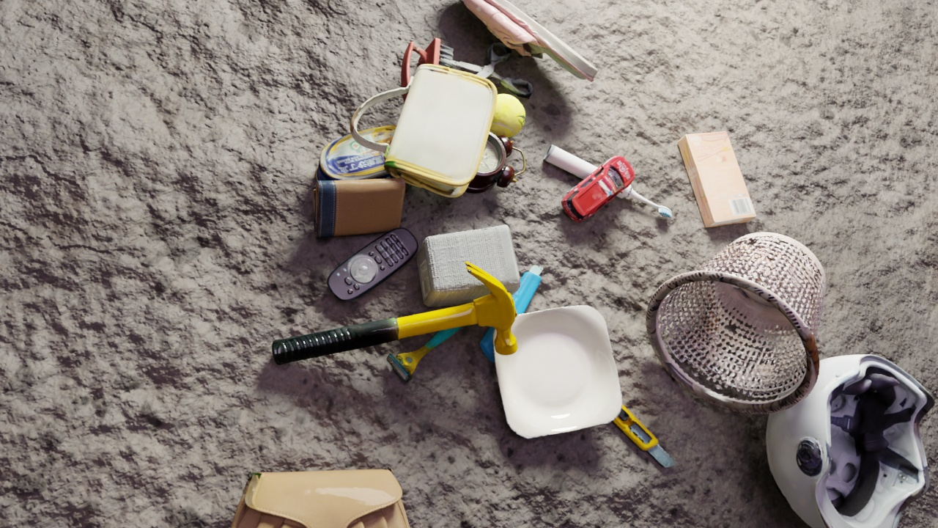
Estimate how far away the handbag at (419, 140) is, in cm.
90.4
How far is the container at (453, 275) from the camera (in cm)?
89.4
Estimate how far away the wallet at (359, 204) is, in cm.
88.1
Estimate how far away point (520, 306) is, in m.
0.924
